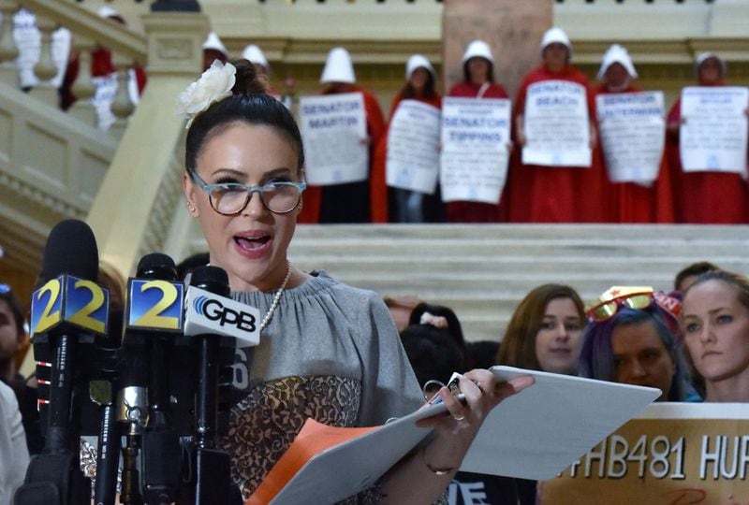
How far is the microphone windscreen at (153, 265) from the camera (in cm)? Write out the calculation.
Opposite edges: (136, 267), (176, 270)
Physical size: about 6.6 cm
Apparent size = sqrt((176 - 136)^2 + (270 - 267)^2) = 40 px
Focal length: about 1720 px
Depth = focal length * physical size / apparent size = 1720 * 6.6 / 40 = 283.8 cm
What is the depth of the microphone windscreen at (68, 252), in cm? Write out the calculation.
Opposite edges: (83, 221), (39, 286)
Physical size: about 13.4 cm
Apparent size = sqrt((83 - 39)^2 + (286 - 221)^2) = 78 px
Depth = focal length * physical size / apparent size = 1720 * 13.4 / 78 = 295.5 cm
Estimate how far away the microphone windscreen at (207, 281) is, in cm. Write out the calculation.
Opposite edges: (190, 276), (230, 289)
Physical size: about 7.1 cm
Apparent size = sqrt((230 - 190)^2 + (289 - 276)^2) = 42 px
Depth = focal length * physical size / apparent size = 1720 * 7.1 / 42 = 290.8 cm
